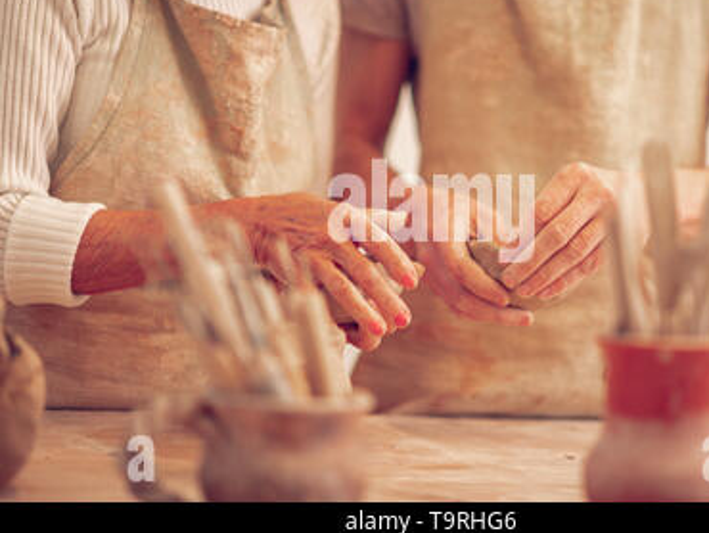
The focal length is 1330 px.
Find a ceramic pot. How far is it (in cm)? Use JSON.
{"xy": [271, 449], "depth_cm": 90.8}
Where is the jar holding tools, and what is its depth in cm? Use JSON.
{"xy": [673, 344], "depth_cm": 94.1}
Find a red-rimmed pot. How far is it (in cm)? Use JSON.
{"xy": [665, 422], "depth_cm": 94.8}
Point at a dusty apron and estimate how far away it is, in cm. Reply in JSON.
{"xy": [188, 137], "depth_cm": 150.4}
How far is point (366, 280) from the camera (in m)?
1.343
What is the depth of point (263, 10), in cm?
160.7
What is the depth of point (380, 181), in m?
1.822
